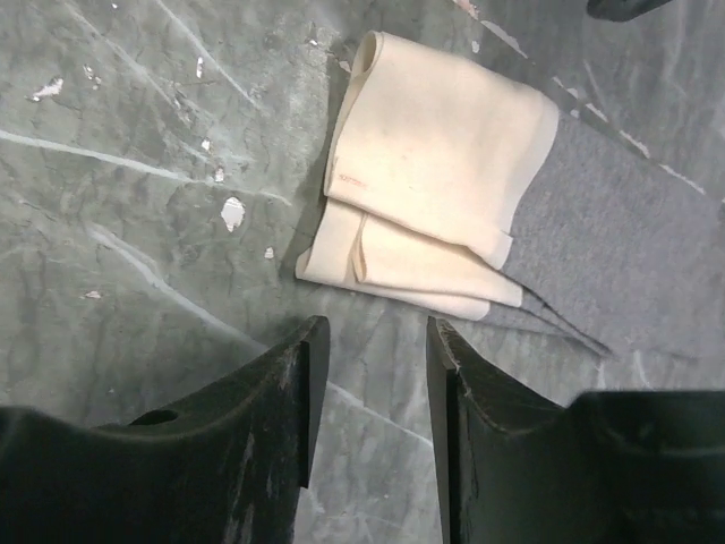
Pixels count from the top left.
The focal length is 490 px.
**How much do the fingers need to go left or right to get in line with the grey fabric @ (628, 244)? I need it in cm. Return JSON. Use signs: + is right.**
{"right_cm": 11.3}

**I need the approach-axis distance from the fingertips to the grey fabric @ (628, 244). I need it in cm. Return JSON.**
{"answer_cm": 7.4}

